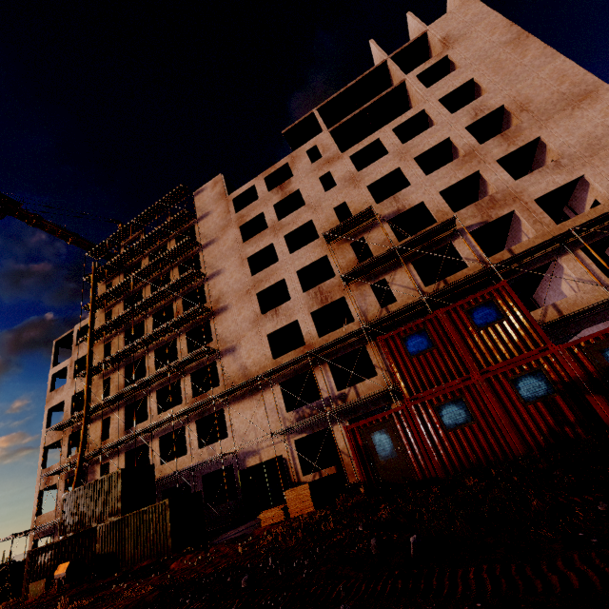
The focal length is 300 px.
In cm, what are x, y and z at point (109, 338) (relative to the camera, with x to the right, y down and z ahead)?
(-2097, 364, 3281)

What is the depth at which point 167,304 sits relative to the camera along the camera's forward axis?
100ft

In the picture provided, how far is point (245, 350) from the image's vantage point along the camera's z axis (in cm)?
2452

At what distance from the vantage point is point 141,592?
8.52 meters

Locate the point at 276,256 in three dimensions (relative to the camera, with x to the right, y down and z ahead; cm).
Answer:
(-274, -469, 2972)

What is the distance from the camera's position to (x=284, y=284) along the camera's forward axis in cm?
2708

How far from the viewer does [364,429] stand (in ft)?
36.4

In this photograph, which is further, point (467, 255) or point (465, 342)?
point (467, 255)

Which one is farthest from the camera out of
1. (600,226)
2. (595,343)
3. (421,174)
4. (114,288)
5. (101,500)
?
(114,288)

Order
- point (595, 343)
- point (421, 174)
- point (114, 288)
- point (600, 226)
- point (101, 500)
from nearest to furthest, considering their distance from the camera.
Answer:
1. point (595, 343)
2. point (600, 226)
3. point (101, 500)
4. point (421, 174)
5. point (114, 288)

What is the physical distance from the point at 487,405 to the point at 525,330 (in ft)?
9.12

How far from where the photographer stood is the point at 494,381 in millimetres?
9883

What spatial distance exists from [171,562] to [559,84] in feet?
116

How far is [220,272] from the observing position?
2878 cm

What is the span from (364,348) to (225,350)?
11459 mm

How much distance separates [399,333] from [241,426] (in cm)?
1558

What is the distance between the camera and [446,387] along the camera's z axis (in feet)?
34.2

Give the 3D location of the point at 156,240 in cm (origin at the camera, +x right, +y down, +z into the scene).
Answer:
(-1658, -720, 3412)

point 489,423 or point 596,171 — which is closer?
point 489,423

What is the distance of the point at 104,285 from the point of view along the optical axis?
36750mm

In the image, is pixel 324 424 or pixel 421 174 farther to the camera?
pixel 421 174

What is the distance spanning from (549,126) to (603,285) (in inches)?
454

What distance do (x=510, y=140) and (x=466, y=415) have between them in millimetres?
20326
